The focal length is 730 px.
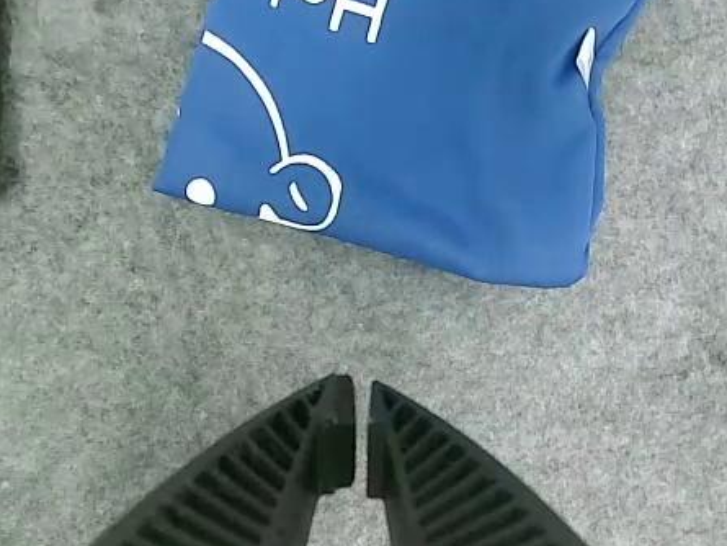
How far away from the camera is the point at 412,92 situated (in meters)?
0.254

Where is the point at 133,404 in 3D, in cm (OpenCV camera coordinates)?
(-8.2, 4.7, 27.0)

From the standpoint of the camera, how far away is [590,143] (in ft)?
0.827

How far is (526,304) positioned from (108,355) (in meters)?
0.157

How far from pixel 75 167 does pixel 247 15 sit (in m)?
0.079

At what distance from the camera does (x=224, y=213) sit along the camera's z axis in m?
0.269

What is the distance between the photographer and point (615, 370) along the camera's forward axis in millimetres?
297

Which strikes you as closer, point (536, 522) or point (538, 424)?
point (536, 522)

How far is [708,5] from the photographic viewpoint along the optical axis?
288 millimetres

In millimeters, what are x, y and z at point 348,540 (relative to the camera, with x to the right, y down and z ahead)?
(-5, 102, 281)

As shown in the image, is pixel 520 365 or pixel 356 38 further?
pixel 520 365

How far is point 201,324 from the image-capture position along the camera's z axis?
0.889 ft

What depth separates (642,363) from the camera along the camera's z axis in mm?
298

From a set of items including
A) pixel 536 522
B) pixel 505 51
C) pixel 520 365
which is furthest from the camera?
pixel 520 365

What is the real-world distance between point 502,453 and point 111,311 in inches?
6.24

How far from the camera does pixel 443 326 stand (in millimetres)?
285

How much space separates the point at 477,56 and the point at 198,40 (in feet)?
0.319

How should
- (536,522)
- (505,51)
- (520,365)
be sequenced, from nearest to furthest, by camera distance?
1. (536,522)
2. (505,51)
3. (520,365)

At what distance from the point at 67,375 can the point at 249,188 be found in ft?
0.303

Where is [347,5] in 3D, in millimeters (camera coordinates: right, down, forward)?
(-5, -91, 252)

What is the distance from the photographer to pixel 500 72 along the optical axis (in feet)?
0.824

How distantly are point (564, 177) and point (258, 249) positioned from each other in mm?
112

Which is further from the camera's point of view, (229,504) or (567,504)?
(567,504)
